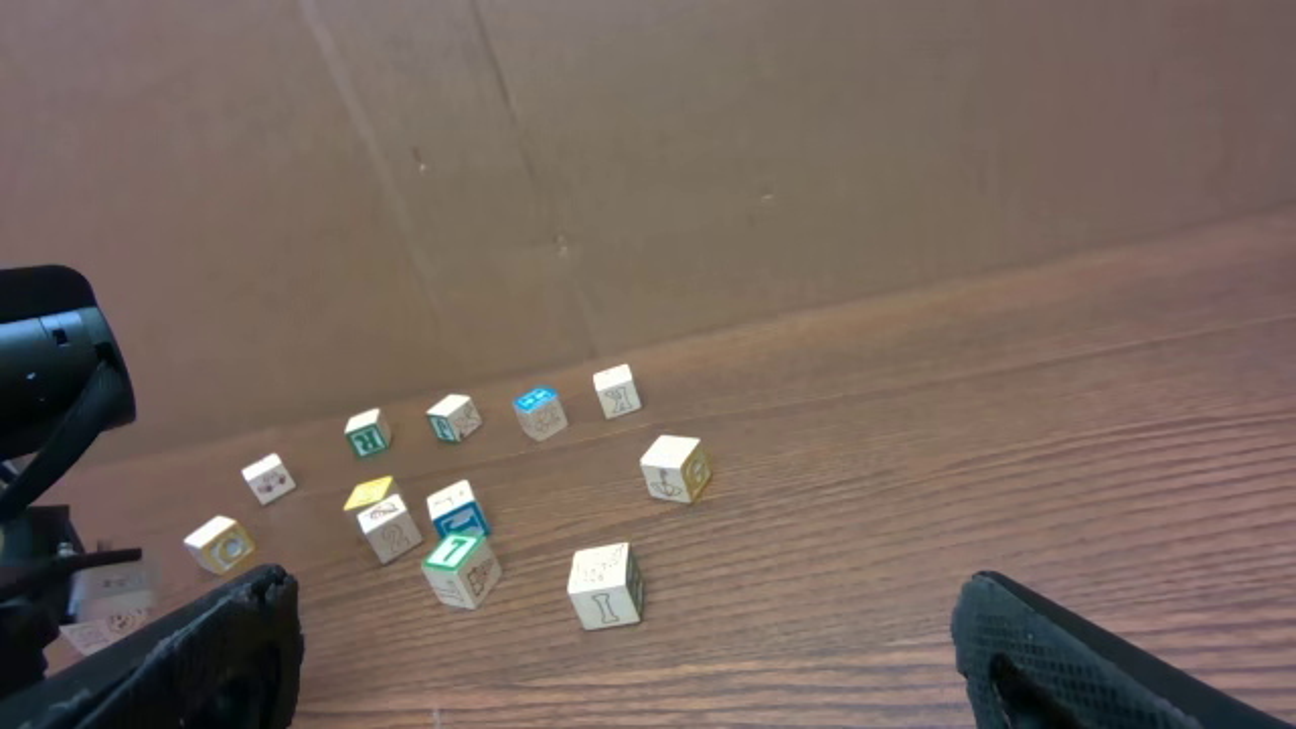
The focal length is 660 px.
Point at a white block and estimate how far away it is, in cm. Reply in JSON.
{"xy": [604, 584], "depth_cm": 32.6}
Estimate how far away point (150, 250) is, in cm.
68.8
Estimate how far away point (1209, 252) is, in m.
0.50
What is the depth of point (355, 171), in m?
0.61
